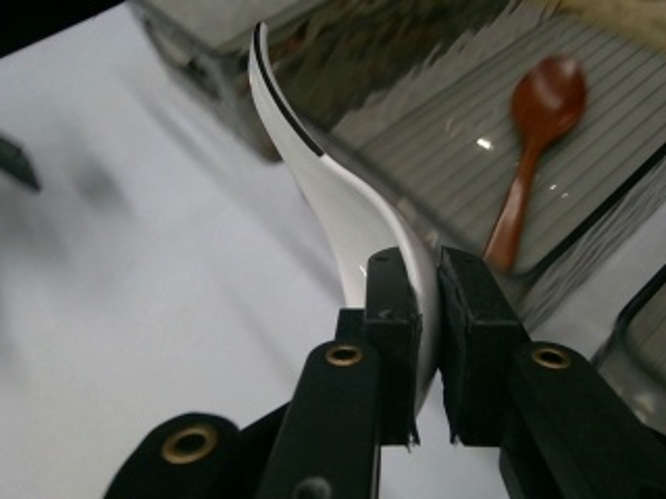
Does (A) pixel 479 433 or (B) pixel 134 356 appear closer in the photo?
(A) pixel 479 433

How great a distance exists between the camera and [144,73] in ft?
1.24

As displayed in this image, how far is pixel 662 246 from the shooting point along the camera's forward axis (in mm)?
203

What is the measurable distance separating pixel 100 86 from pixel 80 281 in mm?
193

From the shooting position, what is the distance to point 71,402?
22.6 cm

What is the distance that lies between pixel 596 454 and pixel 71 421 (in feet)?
0.78

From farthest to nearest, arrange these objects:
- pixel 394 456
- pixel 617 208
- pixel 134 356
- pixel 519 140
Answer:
pixel 519 140 > pixel 134 356 > pixel 394 456 > pixel 617 208

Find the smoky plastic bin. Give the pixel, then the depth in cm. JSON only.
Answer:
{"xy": [600, 223], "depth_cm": 14.2}

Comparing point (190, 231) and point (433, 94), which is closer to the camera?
point (190, 231)

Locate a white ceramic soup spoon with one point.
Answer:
[338,188]

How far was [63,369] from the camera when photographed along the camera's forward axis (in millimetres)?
238

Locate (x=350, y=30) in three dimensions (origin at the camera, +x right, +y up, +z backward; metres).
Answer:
(0.011, 0.124, -0.255)

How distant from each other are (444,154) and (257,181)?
115 mm

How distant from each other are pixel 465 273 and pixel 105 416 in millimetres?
199

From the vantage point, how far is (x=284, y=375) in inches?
8.26

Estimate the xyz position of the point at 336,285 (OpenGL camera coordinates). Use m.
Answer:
(0.002, -0.018, -0.230)

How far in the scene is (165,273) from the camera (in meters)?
0.26

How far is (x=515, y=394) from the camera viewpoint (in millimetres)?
63

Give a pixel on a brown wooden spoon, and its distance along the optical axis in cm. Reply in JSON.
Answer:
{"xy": [533, 134], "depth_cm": 24.1}

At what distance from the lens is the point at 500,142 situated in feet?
0.86
